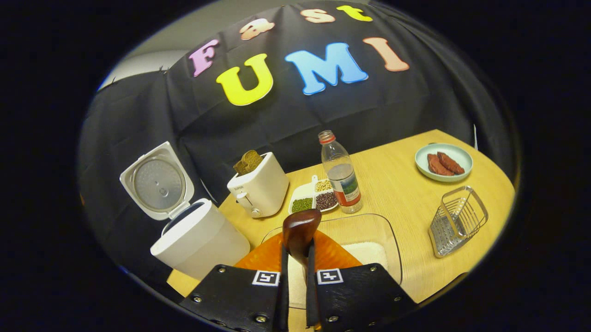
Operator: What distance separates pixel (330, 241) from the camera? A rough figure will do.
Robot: 11 centimeters.
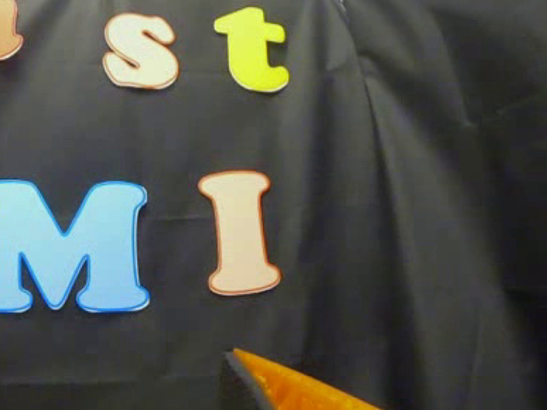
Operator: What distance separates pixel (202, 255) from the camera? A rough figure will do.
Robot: 95 centimeters.
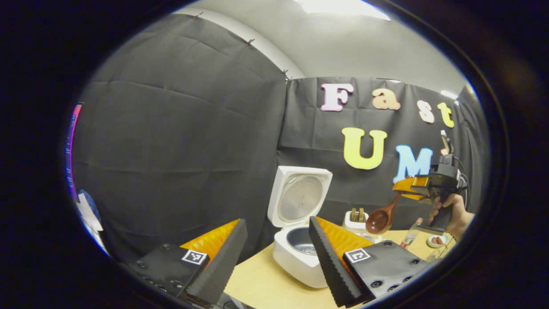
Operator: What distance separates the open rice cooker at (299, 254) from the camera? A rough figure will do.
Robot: 34 centimeters.
